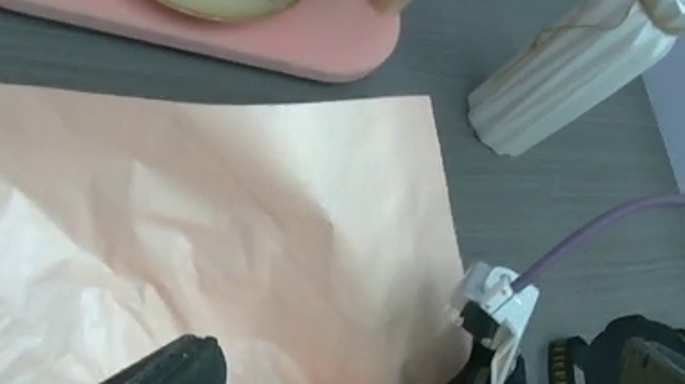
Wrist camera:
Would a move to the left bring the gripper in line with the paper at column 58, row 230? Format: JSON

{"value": true}

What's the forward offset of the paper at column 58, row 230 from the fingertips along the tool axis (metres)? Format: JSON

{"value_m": 0.225}

